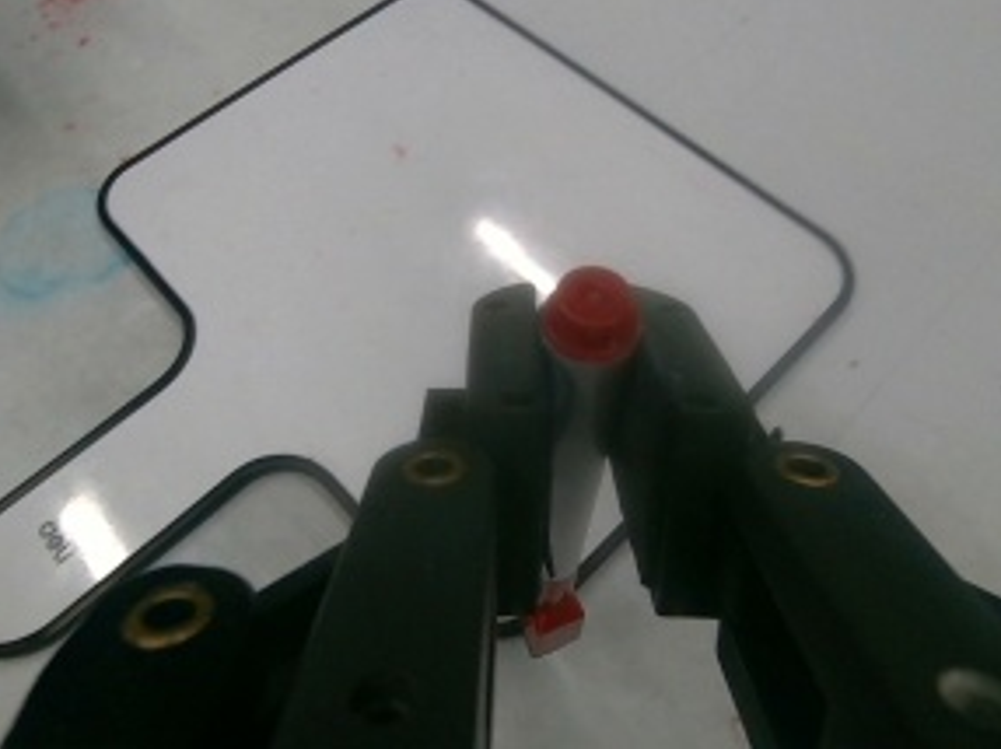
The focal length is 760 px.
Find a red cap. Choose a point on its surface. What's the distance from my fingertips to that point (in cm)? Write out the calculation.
Where the fingertips would meet: at (573, 373), depth ≈ 11.2 cm
Red cap: at (589, 316), depth ≈ 9.0 cm
Ahead = object depth - fingertip depth = 9.0 - 11.2 = -2.2 cm
Right of the fingertips ≈ 0.0 cm
Down from the fingertips ≈ -0.8 cm
Distance = √(ahead² + right² + down²) = √((-2.2)² + 0.0² + (-0.8)²) = 2.3 cm
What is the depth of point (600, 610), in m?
0.19
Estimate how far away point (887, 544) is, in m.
0.06
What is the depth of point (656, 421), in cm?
8.2
